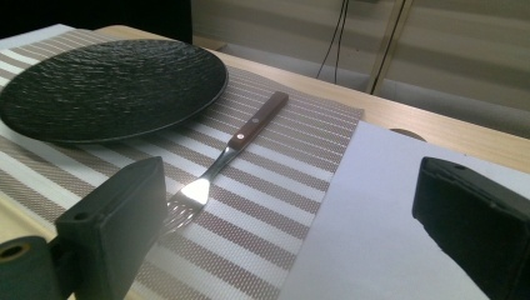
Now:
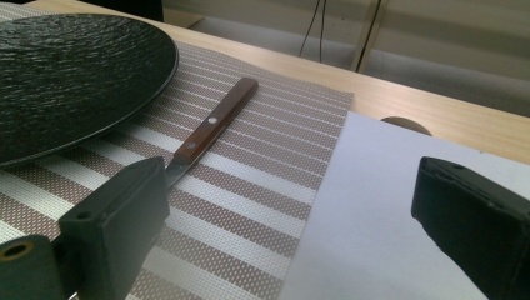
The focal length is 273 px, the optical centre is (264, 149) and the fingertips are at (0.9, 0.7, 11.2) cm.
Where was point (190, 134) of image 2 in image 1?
[238, 130]
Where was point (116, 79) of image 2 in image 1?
[180, 88]
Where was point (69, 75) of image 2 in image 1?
[143, 84]
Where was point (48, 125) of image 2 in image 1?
[135, 118]
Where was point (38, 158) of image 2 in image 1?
[132, 137]
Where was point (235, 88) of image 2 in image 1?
[271, 99]
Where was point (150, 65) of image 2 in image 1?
[205, 79]
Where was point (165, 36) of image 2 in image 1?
[216, 58]
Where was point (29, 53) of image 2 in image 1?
[112, 67]
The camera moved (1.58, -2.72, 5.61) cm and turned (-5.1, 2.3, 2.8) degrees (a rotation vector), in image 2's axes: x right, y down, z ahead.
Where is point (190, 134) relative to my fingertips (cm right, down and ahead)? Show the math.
Same point in image 1: (238, 130)
Lens distortion: small
Corrected for the turn = (238, 130) rotated by (5.1, -2.3, -2.8) degrees = (225, 107)
Shift in x = 225 - 190 = 35 px
Pixels from centre = 225 - 264 = -39 px
Depth = (focal length * move right - pixels from centre * move ahead) / shift = (273 * 1.58 - (-39) * 5.61) / 35 = (431.34 - (-218.79)) / 35 = 650.13 / 35 = 18.6 cm
Right of the camera = (x - centre x) * depth / focal length = (190 - 264) * 18.6 / 273 = -5.0 cm
Down from the camera = (y - centre y) * depth / focal length = (134 - 149) * 18.6 / 273 = -1.0 cm
Offset = (right, down, depth) - fingertips = (-5.0, -1.0, 18.6) - (0.9, 0.7, 11.2) = (-5.9, -1.7, 7.4) cm
If I closed now, would that point be between the fingertips? no
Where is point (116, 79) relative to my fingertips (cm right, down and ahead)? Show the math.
Same point in image 1: (180, 88)
Lens distortion: small
Corrected for the turn = (180, 88) rotated by (5.1, -2.3, -2.8) degrees = (162, 66)
Shift in x = 162 - 116 = 46 px
Pixels from centre = 162 - 264 = -102 px
Depth = (focal length * move right - pixels from centre * move ahead) / shift = (273 * 1.58 - (-102) * 5.61) / 46 = (431.34 - (-572.22)) / 46 = 1003.56 / 46 = 21.8 cm
Right of the camera = (x - centre x) * depth / focal length = (116 - 264) * 21.8 / 273 = -11.8 cm
Down from the camera = (y - centre y) * depth / focal length = (79 - 149) * 21.8 / 273 = -5.6 cm
Offset = (right, down, depth) - fingertips = (-11.8, -5.6, 21.8) - (0.9, 0.7, 11.2) = (-12.7, -6.3, 10.6) cm
If I closed now, would that point be between the fingertips? no
